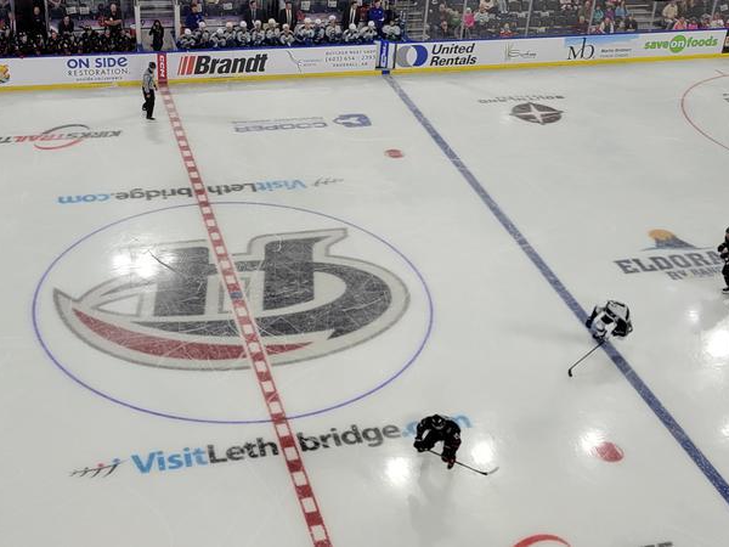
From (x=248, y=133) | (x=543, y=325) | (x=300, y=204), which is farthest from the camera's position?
(x=248, y=133)

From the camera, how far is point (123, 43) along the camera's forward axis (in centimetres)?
2002

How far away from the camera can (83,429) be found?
967 centimetres

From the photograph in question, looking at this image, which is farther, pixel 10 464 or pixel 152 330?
pixel 152 330

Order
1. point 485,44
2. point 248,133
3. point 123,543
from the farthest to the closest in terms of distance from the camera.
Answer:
point 485,44, point 248,133, point 123,543

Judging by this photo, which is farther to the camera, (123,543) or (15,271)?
(15,271)

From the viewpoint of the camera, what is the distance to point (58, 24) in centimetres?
2048

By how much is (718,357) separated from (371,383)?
4.82 meters

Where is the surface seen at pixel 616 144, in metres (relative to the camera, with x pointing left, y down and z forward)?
(-5.26, -2.70, 18.28)

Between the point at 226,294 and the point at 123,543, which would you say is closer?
the point at 123,543

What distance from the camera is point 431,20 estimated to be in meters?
22.7

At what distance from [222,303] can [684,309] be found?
264 inches

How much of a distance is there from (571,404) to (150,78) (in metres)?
11.0

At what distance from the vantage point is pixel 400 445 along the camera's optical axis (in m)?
9.87

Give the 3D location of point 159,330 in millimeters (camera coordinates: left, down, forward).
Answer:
(2723, 752, 11354)

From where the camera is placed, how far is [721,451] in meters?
10.3

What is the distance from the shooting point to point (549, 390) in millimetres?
10948

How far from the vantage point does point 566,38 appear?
74.6 feet

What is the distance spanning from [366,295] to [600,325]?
3228 millimetres

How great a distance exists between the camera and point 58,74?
1915 cm

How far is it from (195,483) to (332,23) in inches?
594

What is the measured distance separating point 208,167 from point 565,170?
688cm

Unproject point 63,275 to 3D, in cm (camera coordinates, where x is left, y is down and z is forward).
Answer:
(436, 3, 1233)
